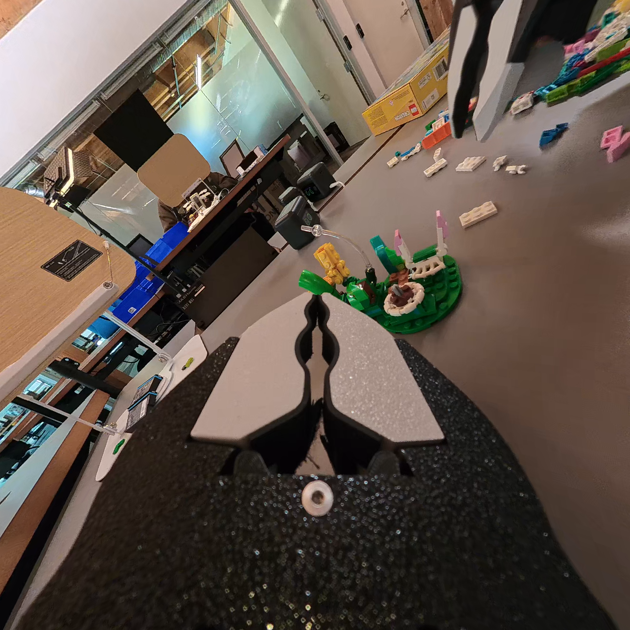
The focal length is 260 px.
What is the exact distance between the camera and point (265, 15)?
345.5 cm

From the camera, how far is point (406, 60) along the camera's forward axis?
3.96 metres

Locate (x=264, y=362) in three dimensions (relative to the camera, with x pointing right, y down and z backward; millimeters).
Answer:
(-16, 15, -85)

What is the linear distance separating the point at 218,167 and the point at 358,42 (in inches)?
101.04

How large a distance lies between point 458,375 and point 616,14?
0.42 meters

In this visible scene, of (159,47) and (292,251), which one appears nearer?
(292,251)

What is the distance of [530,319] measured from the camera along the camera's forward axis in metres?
0.14

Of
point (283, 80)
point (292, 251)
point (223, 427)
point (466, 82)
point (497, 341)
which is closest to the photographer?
point (223, 427)

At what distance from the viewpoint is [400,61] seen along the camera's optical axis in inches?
154.61

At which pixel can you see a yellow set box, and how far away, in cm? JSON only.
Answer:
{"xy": [405, 98], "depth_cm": 50.6}

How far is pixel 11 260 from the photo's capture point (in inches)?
14.63

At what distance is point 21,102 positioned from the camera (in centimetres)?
261.5

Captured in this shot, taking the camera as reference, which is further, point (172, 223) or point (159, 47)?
point (159, 47)

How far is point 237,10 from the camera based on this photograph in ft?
9.92

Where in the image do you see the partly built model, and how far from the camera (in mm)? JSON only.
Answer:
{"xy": [405, 293], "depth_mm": 176}

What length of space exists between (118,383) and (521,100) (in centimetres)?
312.9

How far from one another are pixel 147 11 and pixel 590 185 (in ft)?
14.67

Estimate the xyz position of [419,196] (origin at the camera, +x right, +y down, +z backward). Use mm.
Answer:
(120, -136, -304)

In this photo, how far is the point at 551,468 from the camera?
0.10 meters
